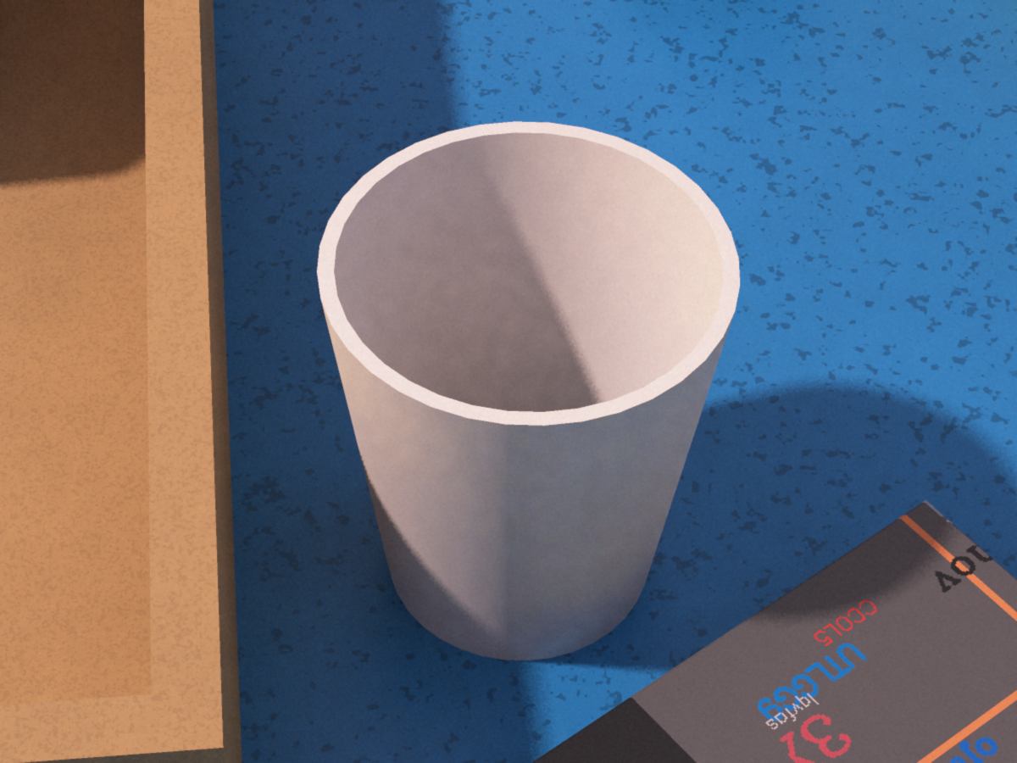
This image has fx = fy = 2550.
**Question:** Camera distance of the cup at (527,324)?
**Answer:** 0.512 meters

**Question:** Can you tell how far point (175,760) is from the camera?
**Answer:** 0.402 meters

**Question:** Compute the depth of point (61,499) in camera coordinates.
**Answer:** 0.525 meters

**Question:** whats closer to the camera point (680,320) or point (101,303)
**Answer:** Point (680,320)

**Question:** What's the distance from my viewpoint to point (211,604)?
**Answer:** 0.419 meters

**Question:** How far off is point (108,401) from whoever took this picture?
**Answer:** 0.543 meters

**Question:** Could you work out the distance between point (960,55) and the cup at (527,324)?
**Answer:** 0.172 meters

